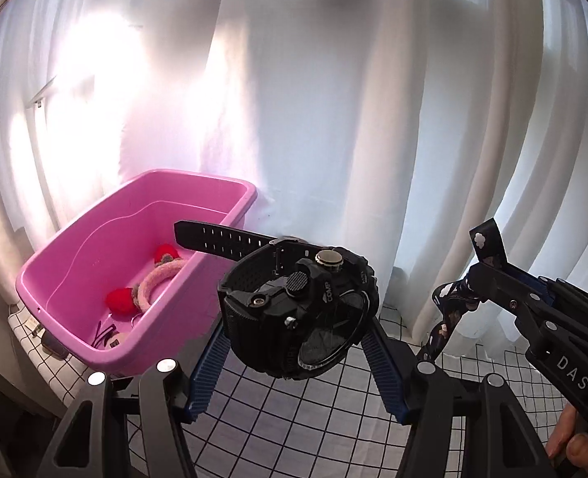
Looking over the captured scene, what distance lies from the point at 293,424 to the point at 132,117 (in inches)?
21.49

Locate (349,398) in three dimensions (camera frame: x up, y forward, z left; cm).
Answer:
(-23.7, 31.9, -8.2)

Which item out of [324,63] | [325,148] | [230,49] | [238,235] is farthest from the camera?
[325,148]

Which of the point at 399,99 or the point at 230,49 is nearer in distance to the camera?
the point at 399,99

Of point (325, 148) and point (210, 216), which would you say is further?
point (210, 216)

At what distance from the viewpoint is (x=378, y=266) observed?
1.149 ft

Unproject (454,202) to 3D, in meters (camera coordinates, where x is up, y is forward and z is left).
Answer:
(0.055, 0.314, -0.231)

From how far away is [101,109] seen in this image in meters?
0.378

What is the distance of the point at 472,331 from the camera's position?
35.3 cm

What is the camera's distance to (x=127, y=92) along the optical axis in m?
0.305

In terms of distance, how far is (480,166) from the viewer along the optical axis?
249mm

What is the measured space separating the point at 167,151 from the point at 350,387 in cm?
53.8

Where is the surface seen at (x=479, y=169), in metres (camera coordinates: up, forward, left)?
(0.092, 0.252, -0.236)

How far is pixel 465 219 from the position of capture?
11.53 inches

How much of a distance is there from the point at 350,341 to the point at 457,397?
5.1 cm

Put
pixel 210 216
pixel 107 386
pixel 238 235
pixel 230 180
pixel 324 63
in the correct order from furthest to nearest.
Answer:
pixel 210 216, pixel 230 180, pixel 324 63, pixel 238 235, pixel 107 386

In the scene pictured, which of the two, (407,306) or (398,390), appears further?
(407,306)

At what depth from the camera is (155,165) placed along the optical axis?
0.445m

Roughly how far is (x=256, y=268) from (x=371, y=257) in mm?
264

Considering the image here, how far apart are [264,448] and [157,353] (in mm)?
188

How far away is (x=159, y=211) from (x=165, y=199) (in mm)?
30

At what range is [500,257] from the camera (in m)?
0.127

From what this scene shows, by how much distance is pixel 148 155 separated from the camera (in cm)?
41.8
